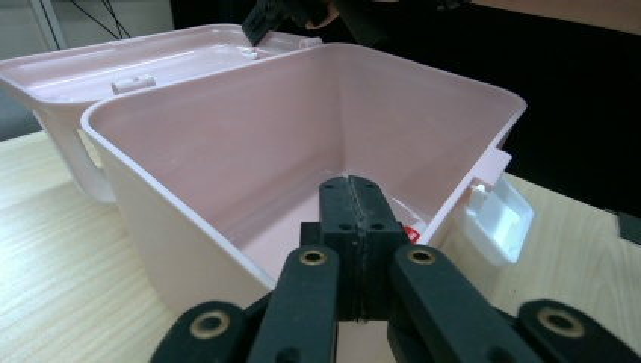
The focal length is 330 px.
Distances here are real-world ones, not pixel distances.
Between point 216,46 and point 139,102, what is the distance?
22.3 centimetres

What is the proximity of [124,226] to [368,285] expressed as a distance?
0.25 m

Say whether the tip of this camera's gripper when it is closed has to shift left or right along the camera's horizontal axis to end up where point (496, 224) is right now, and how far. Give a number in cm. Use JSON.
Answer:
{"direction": "right", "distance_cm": 6.8}

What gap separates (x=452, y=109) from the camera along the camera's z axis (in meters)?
0.25

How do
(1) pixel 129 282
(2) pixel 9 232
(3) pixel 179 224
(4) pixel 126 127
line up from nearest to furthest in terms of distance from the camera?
(3) pixel 179 224
(4) pixel 126 127
(1) pixel 129 282
(2) pixel 9 232

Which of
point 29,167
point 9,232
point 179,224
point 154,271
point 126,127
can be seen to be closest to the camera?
point 179,224

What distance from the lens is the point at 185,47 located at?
1.117 feet

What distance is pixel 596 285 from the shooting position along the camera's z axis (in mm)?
265

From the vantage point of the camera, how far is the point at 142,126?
0.18 meters

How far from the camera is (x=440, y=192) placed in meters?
0.28

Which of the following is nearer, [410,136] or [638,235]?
[410,136]

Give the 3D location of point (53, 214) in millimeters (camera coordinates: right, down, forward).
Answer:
(-218, 26, 266)

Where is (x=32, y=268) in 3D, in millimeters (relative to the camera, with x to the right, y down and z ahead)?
(-198, 60, 224)

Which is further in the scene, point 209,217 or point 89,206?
point 89,206

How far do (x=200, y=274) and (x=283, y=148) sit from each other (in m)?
0.18

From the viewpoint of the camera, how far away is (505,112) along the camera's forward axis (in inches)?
8.78

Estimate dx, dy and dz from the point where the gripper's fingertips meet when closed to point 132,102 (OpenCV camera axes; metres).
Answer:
(-0.106, -0.048, 0.054)

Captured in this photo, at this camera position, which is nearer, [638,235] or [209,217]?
[209,217]

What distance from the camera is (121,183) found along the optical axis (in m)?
0.14

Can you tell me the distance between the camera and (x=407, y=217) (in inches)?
11.82

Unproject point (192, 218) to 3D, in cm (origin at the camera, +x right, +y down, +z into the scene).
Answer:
(-3.5, 1.0, 8.9)

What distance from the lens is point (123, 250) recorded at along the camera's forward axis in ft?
0.80

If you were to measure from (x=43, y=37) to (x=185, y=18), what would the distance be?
0.51m

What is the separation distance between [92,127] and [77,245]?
0.476ft

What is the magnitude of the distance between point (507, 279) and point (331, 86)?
218 mm

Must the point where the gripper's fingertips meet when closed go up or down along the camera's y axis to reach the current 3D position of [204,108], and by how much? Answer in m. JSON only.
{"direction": "up", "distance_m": 0.053}

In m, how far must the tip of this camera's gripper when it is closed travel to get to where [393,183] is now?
0.21
